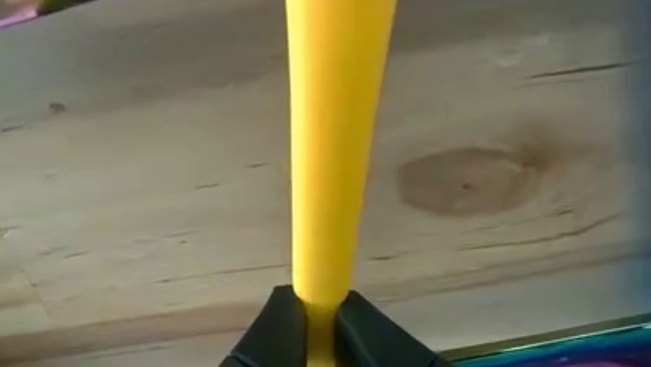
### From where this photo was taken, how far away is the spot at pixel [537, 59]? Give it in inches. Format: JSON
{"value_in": 3.9}

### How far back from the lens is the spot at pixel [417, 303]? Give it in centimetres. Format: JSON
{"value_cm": 13.0}

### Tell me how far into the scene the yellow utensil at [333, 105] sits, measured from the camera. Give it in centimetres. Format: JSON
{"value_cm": 7.5}

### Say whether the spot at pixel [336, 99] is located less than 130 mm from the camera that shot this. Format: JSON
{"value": true}

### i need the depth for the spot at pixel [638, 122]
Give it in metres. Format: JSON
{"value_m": 0.108}

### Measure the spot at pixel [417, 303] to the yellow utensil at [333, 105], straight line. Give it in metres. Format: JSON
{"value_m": 0.071}

